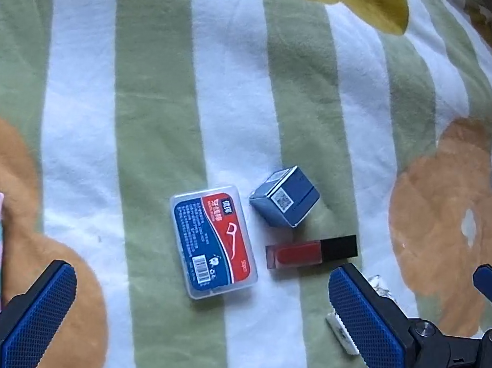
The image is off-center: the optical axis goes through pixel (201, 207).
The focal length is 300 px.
Input: Express the location of the red lipstick relative to the camera as a 3D vector in millimetres, with the axes being x right, y down, z forward.
Output: (88, 59, 228)
